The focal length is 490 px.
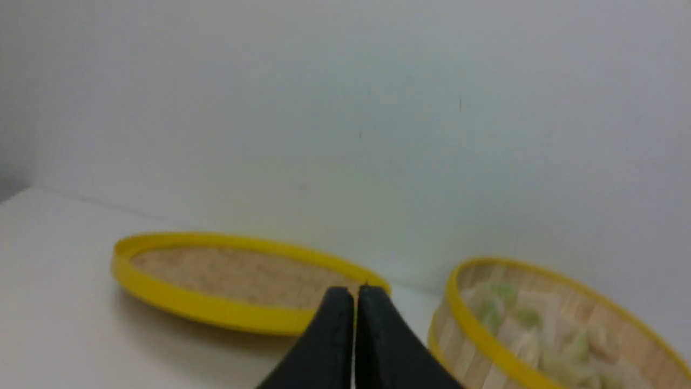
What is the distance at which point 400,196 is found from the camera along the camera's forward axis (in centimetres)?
60.8

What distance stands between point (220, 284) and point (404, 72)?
0.989 ft

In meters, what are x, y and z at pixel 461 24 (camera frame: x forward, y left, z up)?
(0.528, -0.123, 0.190)

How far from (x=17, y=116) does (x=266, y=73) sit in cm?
28.9

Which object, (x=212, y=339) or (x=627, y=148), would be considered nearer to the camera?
(x=212, y=339)

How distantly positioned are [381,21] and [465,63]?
10.4cm

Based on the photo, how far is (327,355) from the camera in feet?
0.27

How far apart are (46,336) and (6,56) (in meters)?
0.33

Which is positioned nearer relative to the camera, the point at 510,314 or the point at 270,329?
the point at 270,329

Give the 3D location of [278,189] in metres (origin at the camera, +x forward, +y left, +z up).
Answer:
(0.599, 0.085, 0.014)

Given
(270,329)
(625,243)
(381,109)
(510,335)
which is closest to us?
(270,329)

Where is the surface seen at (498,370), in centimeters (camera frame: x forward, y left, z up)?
(43.1, -13.2, -15.0)

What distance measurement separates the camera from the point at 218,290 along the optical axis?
16.77 inches

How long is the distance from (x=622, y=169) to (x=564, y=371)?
0.27 m

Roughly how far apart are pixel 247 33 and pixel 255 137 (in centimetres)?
11.6

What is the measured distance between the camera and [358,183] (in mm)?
599

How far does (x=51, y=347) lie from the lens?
1.180 ft

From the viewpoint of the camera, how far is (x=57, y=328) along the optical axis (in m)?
0.38

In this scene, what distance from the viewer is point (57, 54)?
52.7 cm

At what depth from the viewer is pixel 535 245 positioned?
0.64 meters

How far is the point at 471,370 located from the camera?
45.4 cm

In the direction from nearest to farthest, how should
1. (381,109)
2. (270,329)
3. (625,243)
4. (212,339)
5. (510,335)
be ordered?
(270,329) < (212,339) < (510,335) < (381,109) < (625,243)

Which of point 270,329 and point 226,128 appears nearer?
point 270,329
